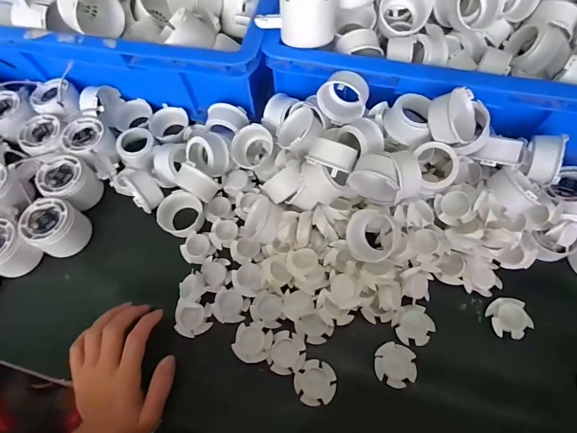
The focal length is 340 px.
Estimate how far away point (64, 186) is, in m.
0.410
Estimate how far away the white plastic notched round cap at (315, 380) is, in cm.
34.2
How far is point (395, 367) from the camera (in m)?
0.340
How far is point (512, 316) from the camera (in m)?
0.353
